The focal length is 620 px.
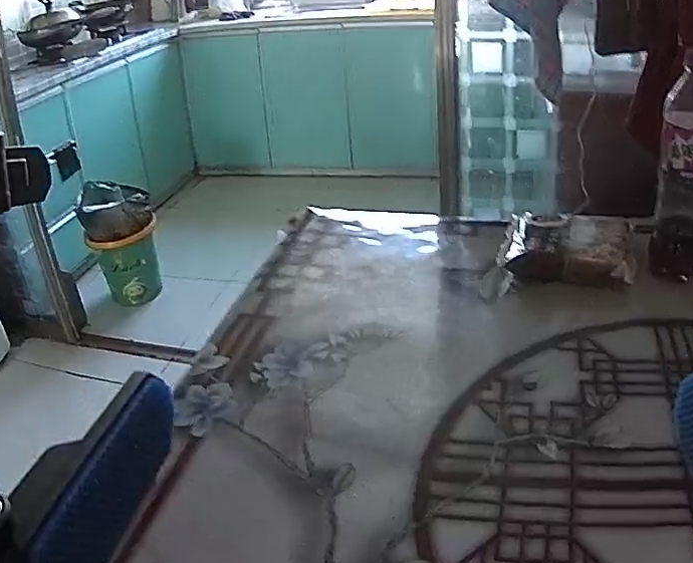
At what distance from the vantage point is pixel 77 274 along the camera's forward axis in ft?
7.24

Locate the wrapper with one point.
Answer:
(572, 252)

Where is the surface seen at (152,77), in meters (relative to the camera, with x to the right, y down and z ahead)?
(-0.895, -0.885, 2.584)

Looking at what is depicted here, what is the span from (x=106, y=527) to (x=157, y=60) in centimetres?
280.8

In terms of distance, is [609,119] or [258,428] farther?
[609,119]

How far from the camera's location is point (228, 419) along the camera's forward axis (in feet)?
1.69

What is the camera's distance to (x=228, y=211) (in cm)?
268.5

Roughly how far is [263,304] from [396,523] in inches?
12.43

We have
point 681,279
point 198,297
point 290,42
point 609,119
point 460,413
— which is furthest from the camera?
point 290,42

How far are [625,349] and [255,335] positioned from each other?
35.6cm

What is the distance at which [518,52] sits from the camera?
113.1 centimetres

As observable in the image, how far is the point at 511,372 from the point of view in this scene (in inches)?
20.83

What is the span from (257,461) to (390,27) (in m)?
2.35

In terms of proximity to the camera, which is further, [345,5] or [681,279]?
[345,5]

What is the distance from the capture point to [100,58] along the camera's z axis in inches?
86.39

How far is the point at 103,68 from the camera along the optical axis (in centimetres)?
223.5

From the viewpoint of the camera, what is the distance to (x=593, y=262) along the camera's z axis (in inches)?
23.97

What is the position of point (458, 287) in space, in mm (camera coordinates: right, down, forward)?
(119, 7, 654)

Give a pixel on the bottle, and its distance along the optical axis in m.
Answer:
[688, 164], 0.536 m
